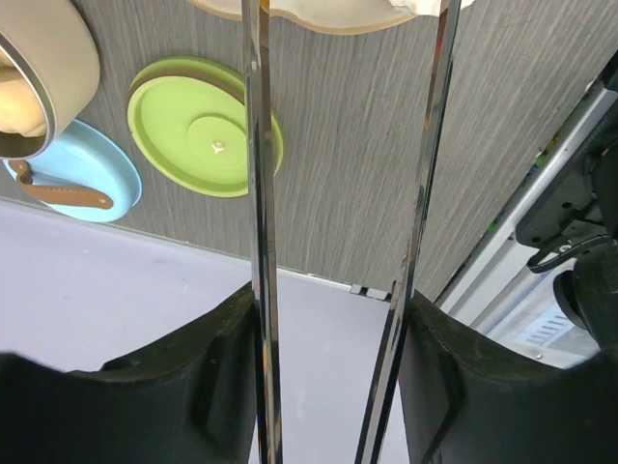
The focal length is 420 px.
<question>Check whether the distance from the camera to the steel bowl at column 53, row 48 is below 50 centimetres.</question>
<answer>yes</answer>
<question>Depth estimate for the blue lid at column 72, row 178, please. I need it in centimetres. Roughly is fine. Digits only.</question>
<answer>35</answer>
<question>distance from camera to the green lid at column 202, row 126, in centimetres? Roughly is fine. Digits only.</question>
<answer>30</answer>
